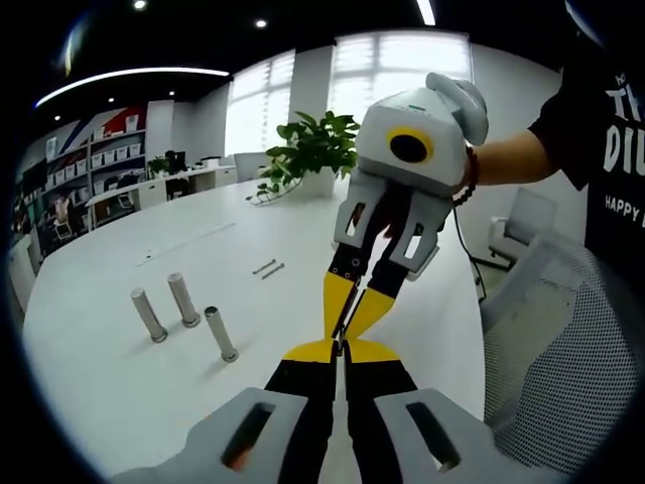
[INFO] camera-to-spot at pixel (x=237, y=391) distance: 14.1cm
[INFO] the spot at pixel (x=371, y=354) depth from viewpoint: 8.7cm
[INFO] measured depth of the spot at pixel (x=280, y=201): 76.2cm
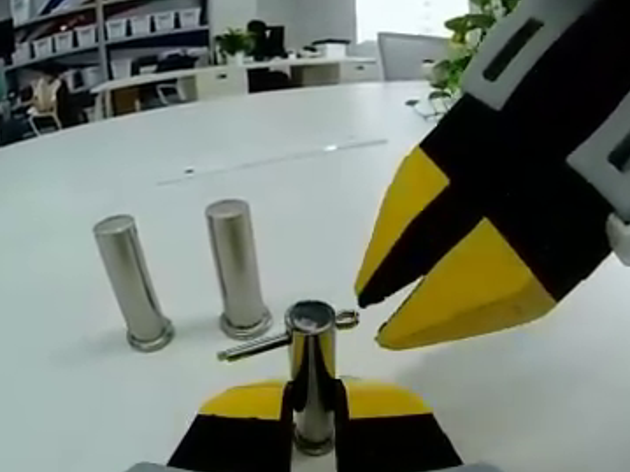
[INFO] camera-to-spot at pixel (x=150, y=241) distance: 25.8cm
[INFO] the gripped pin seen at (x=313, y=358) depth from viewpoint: 9.9cm
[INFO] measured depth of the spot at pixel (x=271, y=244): 25.2cm
